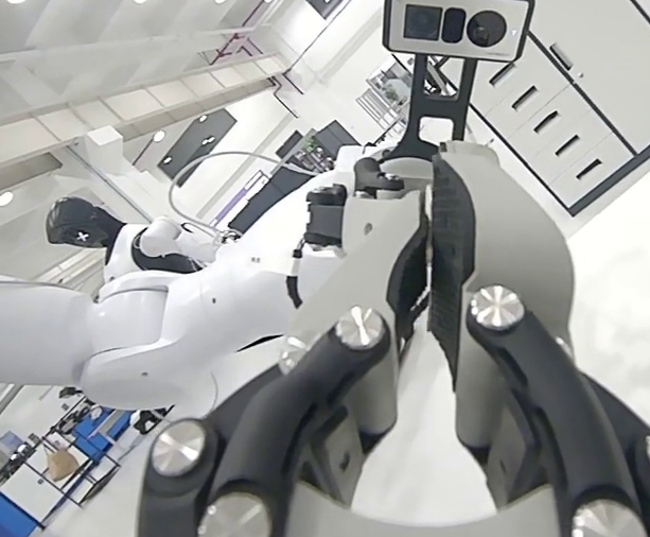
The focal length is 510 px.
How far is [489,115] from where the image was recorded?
203.7cm

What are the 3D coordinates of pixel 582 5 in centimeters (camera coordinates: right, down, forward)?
(101.6, -103.1, 173.1)

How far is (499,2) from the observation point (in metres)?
0.216

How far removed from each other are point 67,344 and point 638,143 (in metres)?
2.184

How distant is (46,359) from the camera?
20.41 inches

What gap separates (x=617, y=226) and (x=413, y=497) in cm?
30.0

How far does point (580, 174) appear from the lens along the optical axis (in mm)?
2043

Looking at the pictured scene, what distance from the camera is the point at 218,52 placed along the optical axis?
6.590m

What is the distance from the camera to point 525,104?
1.971m

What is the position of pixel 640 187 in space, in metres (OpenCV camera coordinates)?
(0.303, -0.075, 0.438)

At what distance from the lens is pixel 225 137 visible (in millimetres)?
6545

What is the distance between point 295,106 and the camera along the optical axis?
250.49 inches

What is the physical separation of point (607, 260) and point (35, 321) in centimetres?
52.4

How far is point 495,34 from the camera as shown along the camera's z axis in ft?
0.745

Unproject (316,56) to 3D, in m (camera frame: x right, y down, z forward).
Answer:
(-0.101, -2.664, 6.088)
